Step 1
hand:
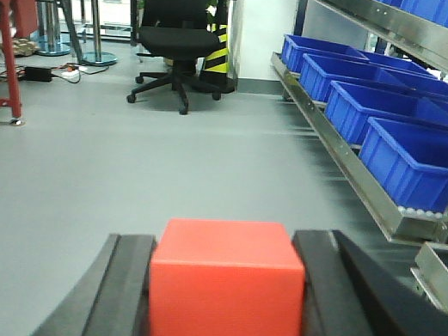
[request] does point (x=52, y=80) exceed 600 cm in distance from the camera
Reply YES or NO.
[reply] NO
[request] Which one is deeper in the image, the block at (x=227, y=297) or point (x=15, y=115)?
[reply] Point (x=15, y=115).
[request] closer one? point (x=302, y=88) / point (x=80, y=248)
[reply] That's point (x=80, y=248).
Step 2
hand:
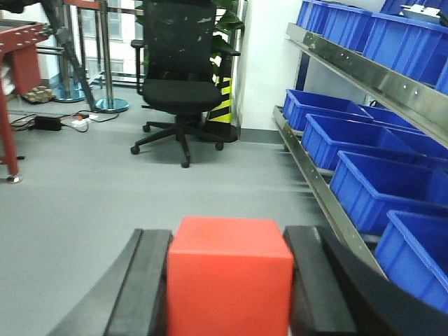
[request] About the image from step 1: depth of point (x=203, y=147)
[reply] Depth: 233 cm.
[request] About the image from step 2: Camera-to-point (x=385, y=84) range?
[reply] Approximately 109 cm.
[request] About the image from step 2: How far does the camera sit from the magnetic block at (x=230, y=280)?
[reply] Its depth is about 9 cm.
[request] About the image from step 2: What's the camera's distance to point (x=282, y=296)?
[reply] Approximately 9 cm.
